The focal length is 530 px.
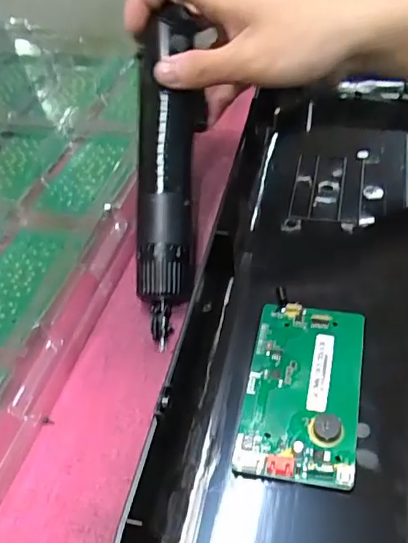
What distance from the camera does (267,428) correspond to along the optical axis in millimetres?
264

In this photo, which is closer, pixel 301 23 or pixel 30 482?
pixel 30 482

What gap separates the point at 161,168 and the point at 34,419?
0.166 metres

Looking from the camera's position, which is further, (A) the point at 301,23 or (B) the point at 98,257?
(B) the point at 98,257

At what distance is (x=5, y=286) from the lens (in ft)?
1.159

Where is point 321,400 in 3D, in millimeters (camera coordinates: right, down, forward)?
(63, 69, 273)

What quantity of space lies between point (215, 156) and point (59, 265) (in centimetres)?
16.7

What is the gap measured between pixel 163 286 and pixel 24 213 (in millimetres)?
140

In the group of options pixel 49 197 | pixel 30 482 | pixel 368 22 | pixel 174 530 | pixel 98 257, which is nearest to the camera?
pixel 174 530

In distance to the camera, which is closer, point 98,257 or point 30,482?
point 30,482

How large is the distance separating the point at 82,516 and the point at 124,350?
0.101 m

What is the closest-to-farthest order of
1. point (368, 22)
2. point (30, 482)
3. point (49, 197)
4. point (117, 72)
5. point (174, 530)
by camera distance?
point (174, 530) < point (30, 482) < point (368, 22) < point (49, 197) < point (117, 72)

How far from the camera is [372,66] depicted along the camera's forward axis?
337 mm

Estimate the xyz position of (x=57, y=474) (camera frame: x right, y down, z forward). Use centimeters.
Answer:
(-7.6, 10.6, 26.8)

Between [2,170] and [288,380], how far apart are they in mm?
295

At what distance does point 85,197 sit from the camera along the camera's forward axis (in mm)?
404

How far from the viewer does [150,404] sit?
292 mm

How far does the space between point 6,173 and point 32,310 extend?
156 millimetres

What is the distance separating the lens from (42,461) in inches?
10.81

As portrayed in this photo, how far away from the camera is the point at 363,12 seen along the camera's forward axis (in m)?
0.313

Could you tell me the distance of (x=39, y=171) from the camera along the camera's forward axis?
1.421ft

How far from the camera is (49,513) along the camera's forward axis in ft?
0.834

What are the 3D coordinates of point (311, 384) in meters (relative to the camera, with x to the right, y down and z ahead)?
(0.059, 0.062, 0.280)
